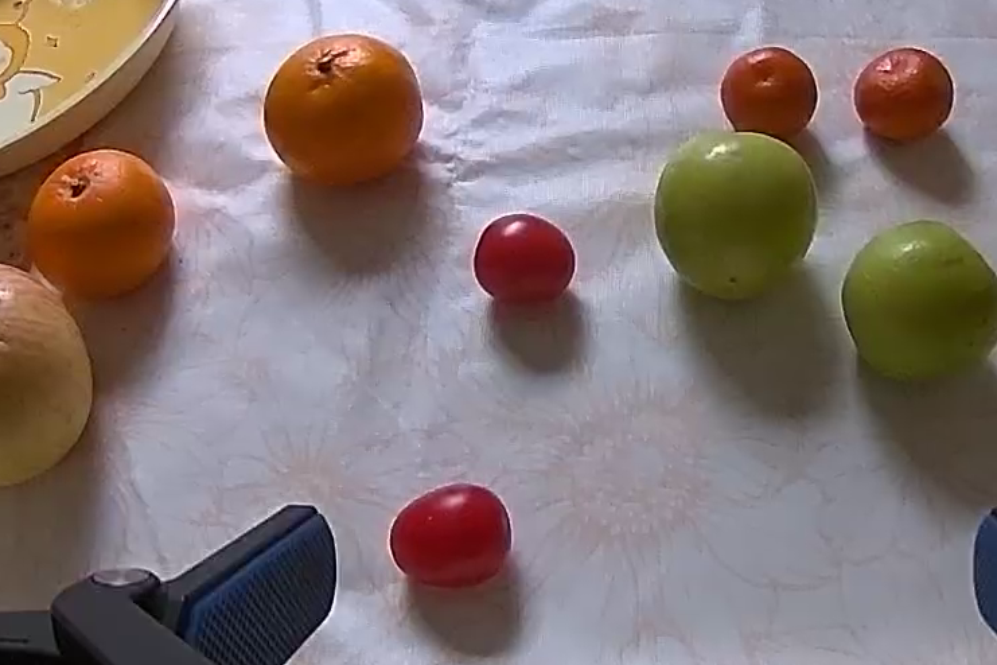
If the camera had to dodge the green apple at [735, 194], which way should it dodge, left or right? left
To turn away from the green apple, should the wrist camera pan right or left? left
